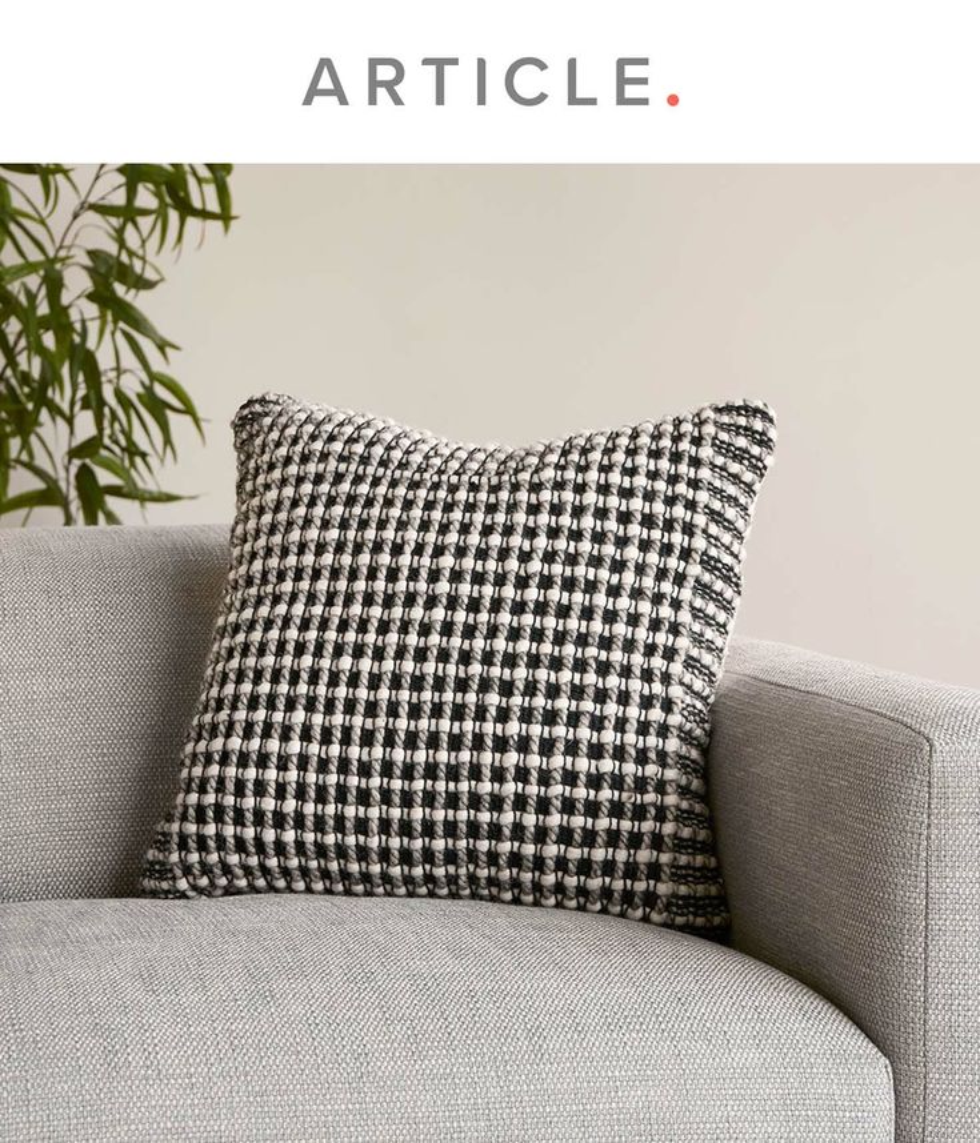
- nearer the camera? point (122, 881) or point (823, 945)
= point (823, 945)
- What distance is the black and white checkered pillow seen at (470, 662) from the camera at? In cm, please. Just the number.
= 203
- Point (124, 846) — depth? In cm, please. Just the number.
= 221
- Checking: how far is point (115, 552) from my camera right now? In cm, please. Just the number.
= 231
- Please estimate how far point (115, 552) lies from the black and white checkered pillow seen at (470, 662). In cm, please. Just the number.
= 45
